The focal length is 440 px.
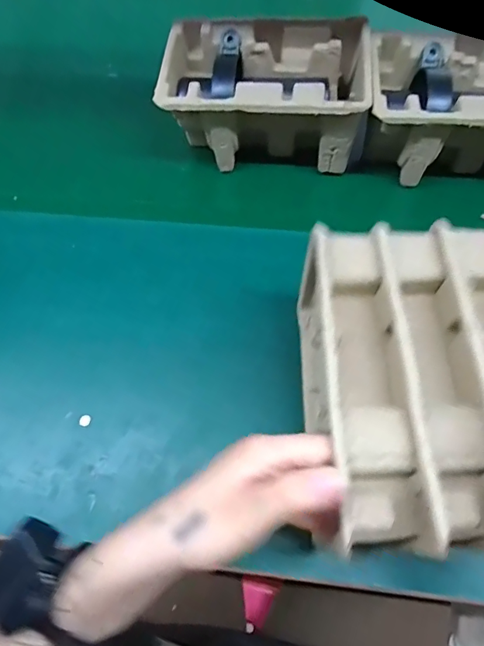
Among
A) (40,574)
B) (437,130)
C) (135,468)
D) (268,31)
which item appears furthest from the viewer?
(268,31)

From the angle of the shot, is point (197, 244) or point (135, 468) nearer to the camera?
point (135, 468)

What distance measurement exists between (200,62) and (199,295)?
29.2 cm

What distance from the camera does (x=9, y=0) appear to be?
2.757 ft

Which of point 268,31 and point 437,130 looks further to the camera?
point 268,31

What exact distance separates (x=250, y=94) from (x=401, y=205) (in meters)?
0.230

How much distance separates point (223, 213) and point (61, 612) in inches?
19.86

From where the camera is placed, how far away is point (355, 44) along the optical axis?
51.1 cm

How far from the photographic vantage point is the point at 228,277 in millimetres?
503

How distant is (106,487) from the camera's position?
1.291 ft

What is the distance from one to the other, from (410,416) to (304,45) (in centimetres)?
45.5

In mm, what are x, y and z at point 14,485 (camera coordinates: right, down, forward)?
(-208, 148, 400)

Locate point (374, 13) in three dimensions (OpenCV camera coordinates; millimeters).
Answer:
(220, -514, 727)

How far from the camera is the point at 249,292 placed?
1.655 feet

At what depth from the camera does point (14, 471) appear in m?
0.403

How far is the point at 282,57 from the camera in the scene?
1.720 feet

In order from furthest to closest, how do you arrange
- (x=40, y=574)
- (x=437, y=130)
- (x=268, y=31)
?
(x=268, y=31) → (x=437, y=130) → (x=40, y=574)

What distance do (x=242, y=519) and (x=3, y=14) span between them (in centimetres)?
106.0

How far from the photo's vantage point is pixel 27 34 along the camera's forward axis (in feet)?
2.943

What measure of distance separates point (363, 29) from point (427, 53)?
0.077 m

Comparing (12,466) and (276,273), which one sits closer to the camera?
(12,466)

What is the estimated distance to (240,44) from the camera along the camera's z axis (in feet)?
1.647

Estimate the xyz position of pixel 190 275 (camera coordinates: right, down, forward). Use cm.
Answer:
(-5.8, -5.4, 49.8)
